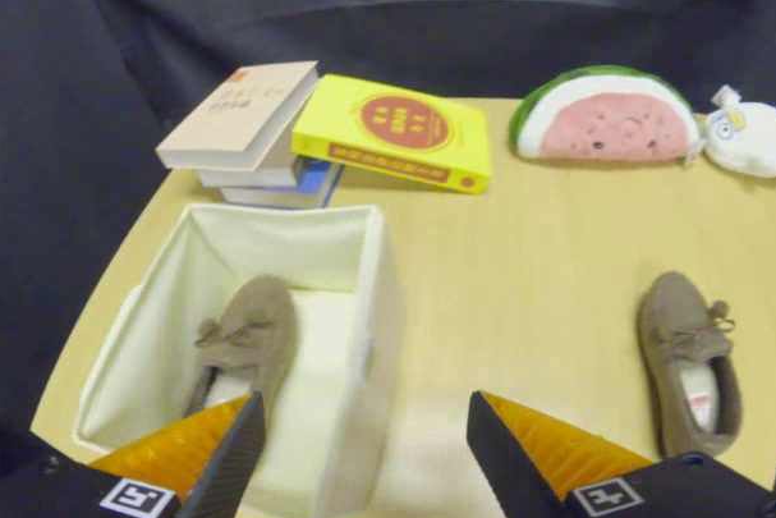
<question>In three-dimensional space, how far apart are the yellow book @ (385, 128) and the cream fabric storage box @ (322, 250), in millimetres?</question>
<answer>approximately 256 mm</answer>
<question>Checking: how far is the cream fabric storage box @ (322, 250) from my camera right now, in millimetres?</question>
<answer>approximately 376 mm</answer>
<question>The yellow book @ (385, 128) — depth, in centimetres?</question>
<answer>approximately 55.2 cm</answer>
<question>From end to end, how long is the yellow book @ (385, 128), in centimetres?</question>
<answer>approximately 26.7 cm</answer>
